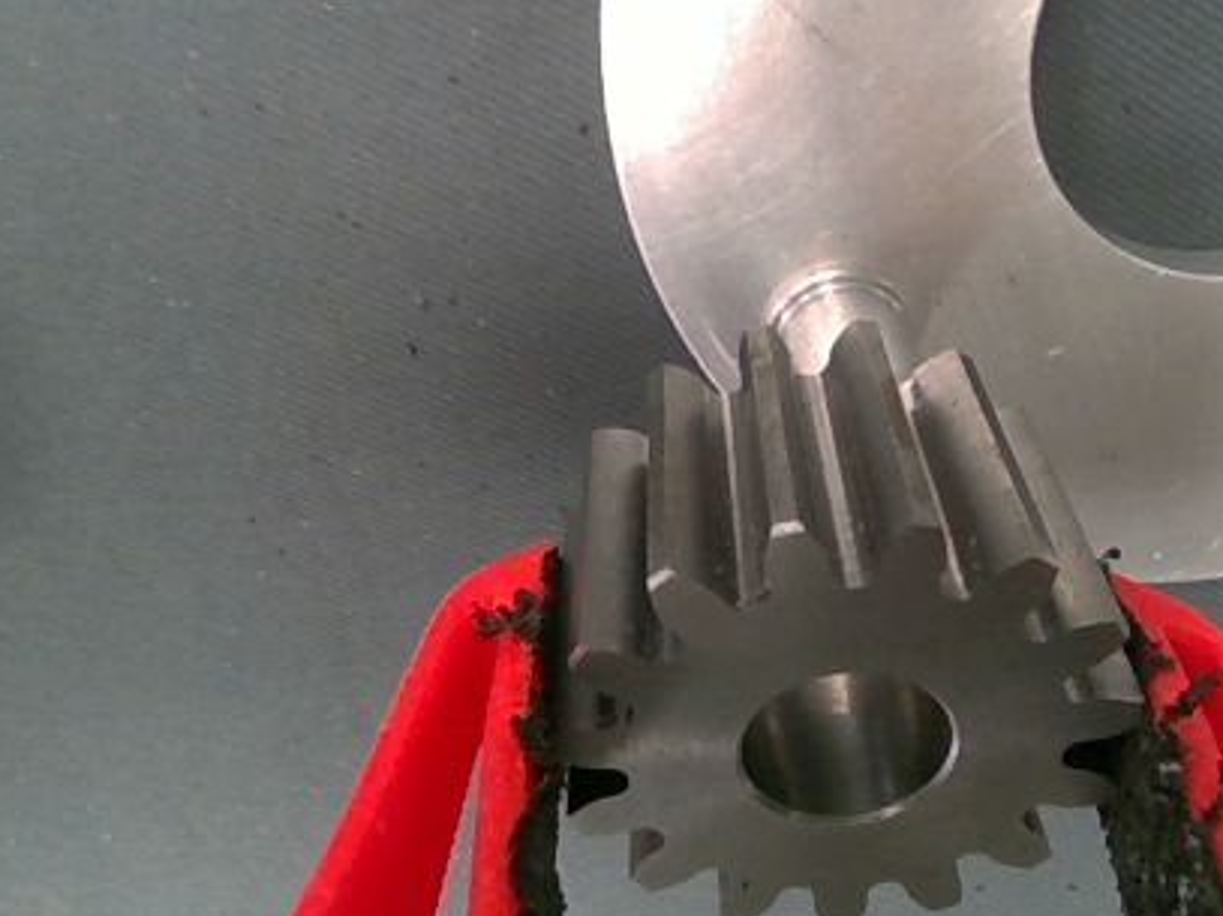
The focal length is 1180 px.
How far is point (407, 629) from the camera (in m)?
0.159
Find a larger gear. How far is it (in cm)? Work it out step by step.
Pixel: (845, 620)
Edge pixels: (569, 624), (1122, 624)
Apparent size = 1122 - 569 = 553 px
Real size ≈ 3.7 cm
Distance from the camera = focal length × real size / apparent size = 1180 × 3.7 / 553 = 7.9 cm
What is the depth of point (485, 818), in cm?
7.2
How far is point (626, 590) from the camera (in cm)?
8.2
